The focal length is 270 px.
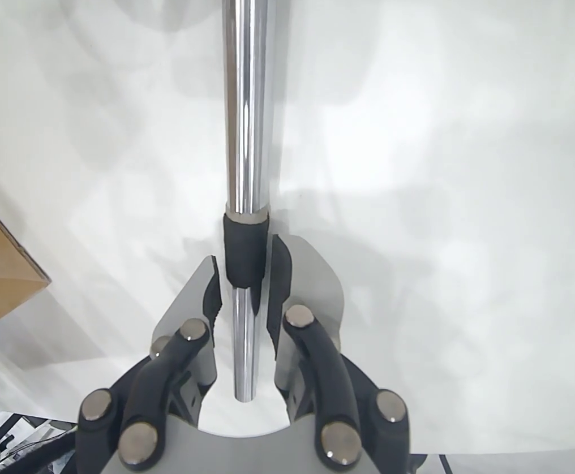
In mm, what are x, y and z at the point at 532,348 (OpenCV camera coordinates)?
(107, 49, 124)

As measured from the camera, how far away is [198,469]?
0.052 metres

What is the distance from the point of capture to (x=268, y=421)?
211mm

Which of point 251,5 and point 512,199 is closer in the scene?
point 251,5

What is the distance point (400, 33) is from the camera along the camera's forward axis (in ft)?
0.282

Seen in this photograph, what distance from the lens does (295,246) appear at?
0.367 ft

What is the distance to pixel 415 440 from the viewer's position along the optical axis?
6.80 inches

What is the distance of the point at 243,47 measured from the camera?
7.6 centimetres

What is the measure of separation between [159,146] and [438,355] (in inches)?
6.50

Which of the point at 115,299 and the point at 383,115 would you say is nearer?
the point at 383,115

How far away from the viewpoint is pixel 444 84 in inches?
3.54

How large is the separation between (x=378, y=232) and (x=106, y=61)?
0.135 meters

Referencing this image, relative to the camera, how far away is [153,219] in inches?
5.50

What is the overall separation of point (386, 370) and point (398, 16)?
15.4cm

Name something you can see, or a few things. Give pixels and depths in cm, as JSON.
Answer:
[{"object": "chrome rod", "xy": [243, 87], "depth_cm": 8.1}]

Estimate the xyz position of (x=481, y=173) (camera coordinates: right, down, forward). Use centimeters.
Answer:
(6.6, -2.1, 9.9)

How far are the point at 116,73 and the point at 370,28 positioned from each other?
0.330 feet

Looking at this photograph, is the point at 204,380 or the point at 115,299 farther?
the point at 115,299
